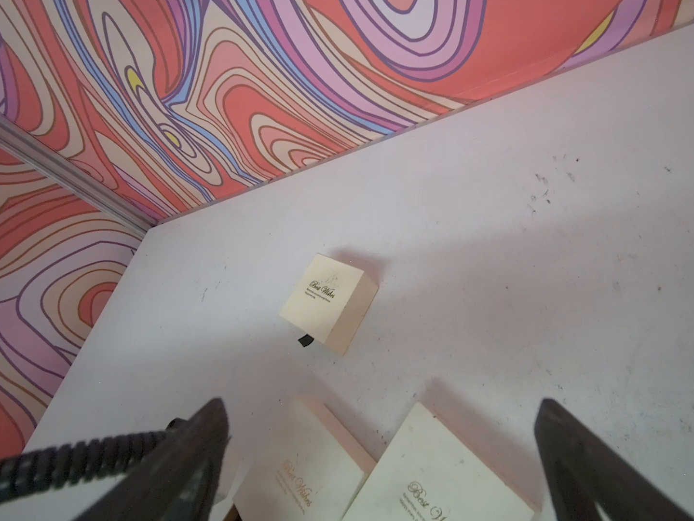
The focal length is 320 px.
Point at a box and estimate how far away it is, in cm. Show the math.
Location: (326, 306)
Edge pixels: (299, 281), (362, 319)
Size in the image = sqrt((362 - 299)^2 + (319 - 281)^2) = 74 px
True size: about 8.6 cm
Distance from the camera = focal length * true size / size in the image = 320 * 8.6 / 74 = 37.2 cm
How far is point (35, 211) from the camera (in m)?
0.632
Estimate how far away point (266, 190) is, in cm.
61.0
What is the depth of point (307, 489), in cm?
25.1
